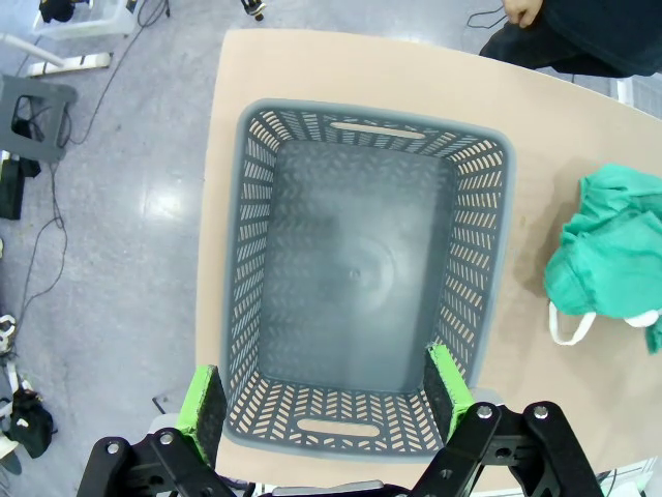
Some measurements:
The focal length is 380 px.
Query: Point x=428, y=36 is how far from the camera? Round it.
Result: About 117 centimetres.
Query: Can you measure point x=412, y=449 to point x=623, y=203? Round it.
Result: About 33 centimetres.
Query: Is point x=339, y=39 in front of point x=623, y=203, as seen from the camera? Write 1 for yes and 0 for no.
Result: 0
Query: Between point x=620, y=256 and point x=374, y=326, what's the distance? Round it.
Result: About 29 centimetres.
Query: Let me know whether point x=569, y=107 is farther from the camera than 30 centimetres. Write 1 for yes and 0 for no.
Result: 1
